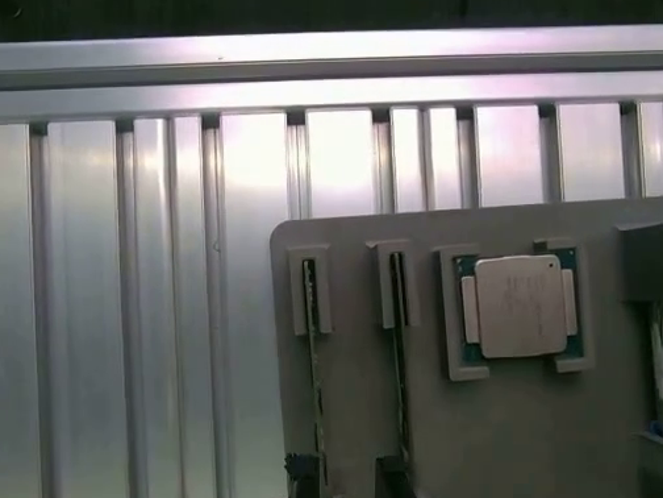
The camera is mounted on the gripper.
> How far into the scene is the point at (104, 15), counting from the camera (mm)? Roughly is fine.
1102
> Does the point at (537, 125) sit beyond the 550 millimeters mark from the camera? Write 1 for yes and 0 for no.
0
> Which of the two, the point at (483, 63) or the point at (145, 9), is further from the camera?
point at (145, 9)
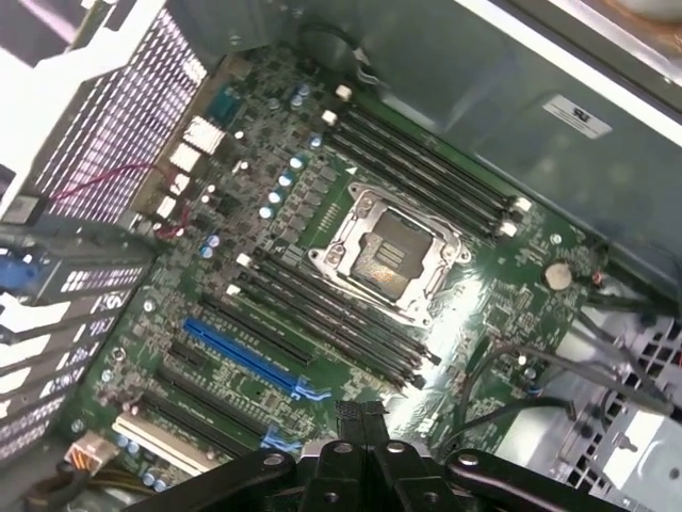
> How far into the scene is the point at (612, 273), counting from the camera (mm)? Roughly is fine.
328
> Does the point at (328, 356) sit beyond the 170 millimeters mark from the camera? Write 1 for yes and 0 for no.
1
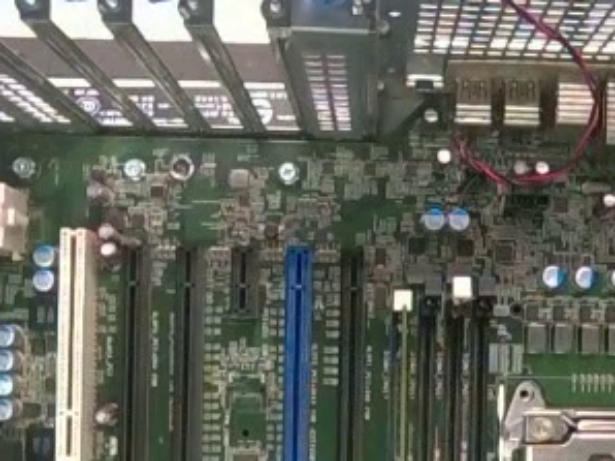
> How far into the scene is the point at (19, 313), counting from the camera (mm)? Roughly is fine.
321
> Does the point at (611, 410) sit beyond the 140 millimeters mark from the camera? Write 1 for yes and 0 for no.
1
